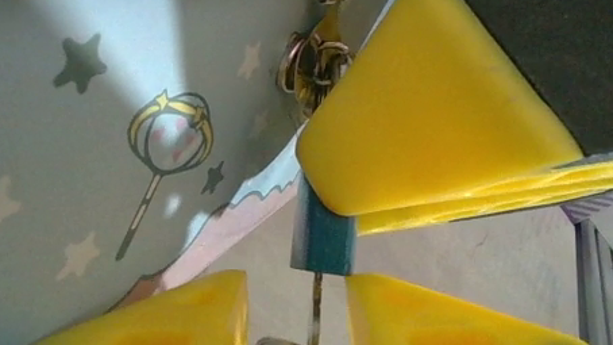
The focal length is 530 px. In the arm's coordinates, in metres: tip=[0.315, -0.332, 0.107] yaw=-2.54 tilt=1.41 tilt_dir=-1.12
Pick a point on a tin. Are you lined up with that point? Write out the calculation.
Tin: at (33, 150)
Spot straight below the gripper: (299, 298)
Error right in the image ≈ -0.052 m
Error up in the image ≈ -0.010 m (as if seen from straight overhead; perspective puts the point's pixel above the landing spot)
Image right, in the arm's axes = (cos(yaw), sin(yaw)) = (cos(-2.54), sin(-2.54)) = (-0.824, -0.566)
Image up, in the arm's axes = (-sin(yaw), cos(yaw)) = (0.566, -0.824)
Move = error right * image right + error up * image up = -0.052 * (-0.824, -0.566) + (-0.010) * (0.566, -0.824) = (0.037, 0.038) m
New position = tip + move = (0.315, -0.332) + (0.037, 0.038) = (0.352, -0.294) m
Length of the move = sqrt(0.037^2 + 0.038^2) = 0.053 m
Lined up (within 0.02 m)? 0.053 >= 0.02, so no
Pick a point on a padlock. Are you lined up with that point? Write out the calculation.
Padlock: at (326, 242)
Spot straight below the gripper: (299, 298)
Error right in the image ≈ -0.005 m (as if seen from straight overhead; perspective puts the point's pixel right of the landing spot)
Error up in the image ≈ 0.003 m
Image right, in the arm's axes = (cos(yaw), sin(yaw)) = (cos(-2.54), sin(-2.54)) = (-0.824, -0.566)
Image up, in the arm's axes = (-sin(yaw), cos(yaw)) = (0.566, -0.824)
Move = error right * image right + error up * image up = -0.005 * (-0.824, -0.566) + 0.003 * (0.566, -0.824) = (0.006, 0.000) m
New position = tip + move = (0.315, -0.332) + (0.006, 0.000) = (0.321, -0.332) m
Length of the move = sqrt(0.006^2 + 0.000^2) = 0.006 m
Lined up (within 0.02 m)? 0.006 < 0.02, so yes
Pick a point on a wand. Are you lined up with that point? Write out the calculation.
Wand: at (161, 157)
Spot straight below the gripper: (299, 298)
Error right in the image ≈ -0.037 m
Error up in the image ≈ 0.003 m
Image right, in the arm's axes = (cos(yaw), sin(yaw)) = (cos(-2.54), sin(-2.54)) = (-0.824, -0.566)
Image up, in the arm's axes = (-sin(yaw), cos(yaw)) = (0.566, -0.824)
Move = error right * image right + error up * image up = -0.037 * (-0.824, -0.566) + 0.003 * (0.566, -0.824) = (0.032, 0.018) m
New position = tip + move = (0.315, -0.332) + (0.032, 0.018) = (0.347, -0.314) m
Length of the move = sqrt(0.032^2 + 0.018^2) = 0.037 m
Lined up (within 0.02 m)? 0.037 >= 0.02, so no
